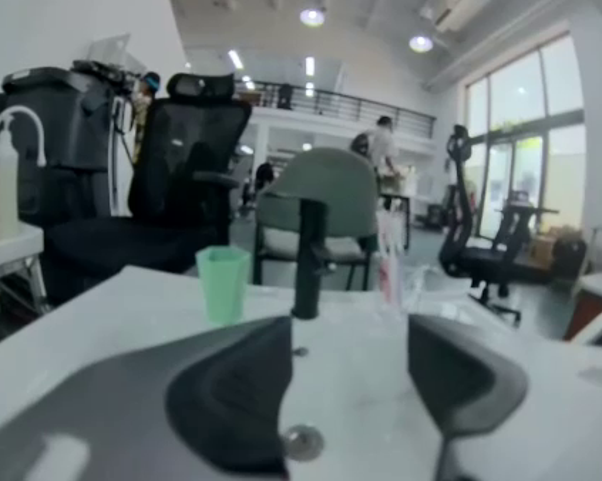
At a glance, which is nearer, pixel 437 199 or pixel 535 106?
pixel 535 106

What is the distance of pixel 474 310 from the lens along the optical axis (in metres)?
0.32

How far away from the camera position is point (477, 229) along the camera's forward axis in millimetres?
4079

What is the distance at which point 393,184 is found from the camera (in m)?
2.39

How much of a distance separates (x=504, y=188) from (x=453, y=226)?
4327 mm

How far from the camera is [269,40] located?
4.29m

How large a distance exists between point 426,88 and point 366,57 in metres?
2.15

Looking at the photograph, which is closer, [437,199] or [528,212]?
[528,212]

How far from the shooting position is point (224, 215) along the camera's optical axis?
2.245ft

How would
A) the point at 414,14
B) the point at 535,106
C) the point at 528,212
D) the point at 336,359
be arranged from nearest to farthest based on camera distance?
the point at 336,359 < the point at 528,212 < the point at 535,106 < the point at 414,14

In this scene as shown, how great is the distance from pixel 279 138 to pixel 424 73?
489.7 centimetres

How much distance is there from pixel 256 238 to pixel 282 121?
553.9 cm

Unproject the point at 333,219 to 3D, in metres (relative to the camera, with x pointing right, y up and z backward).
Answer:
(0.099, 0.062, -0.649)

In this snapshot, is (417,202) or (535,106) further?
(417,202)

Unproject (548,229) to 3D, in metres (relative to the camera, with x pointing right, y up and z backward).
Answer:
(3.906, 0.021, -2.057)

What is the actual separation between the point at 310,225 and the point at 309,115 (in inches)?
234.48

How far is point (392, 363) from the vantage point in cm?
24.0

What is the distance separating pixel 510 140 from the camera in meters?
2.93

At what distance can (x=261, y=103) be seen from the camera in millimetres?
5371

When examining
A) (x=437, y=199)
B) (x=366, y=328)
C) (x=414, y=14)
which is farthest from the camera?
(x=437, y=199)

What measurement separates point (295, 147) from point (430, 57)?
16.754 ft

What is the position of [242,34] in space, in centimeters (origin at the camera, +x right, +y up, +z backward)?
(-181.3, 517.0, -415.9)

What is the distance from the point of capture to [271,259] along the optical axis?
849 mm
